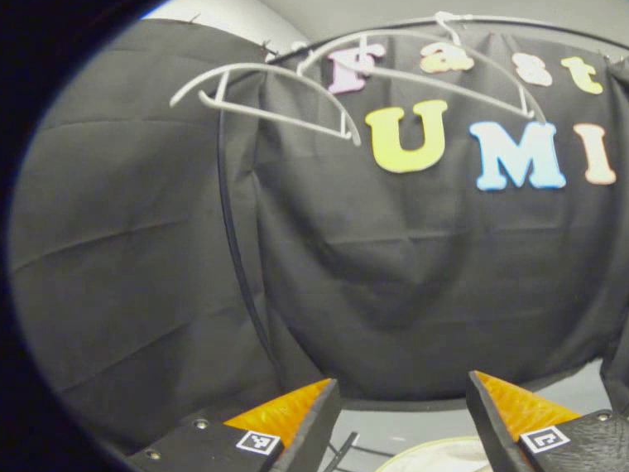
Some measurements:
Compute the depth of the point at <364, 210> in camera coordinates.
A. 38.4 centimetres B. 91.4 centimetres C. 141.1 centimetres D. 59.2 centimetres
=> B
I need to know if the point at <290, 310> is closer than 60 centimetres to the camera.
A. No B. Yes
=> A
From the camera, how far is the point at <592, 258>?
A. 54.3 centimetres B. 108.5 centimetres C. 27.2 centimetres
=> A
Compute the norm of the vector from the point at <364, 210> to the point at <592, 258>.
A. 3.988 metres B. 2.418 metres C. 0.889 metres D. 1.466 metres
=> C
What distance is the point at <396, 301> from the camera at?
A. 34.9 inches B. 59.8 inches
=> A
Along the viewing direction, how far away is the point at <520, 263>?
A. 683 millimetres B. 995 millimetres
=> A
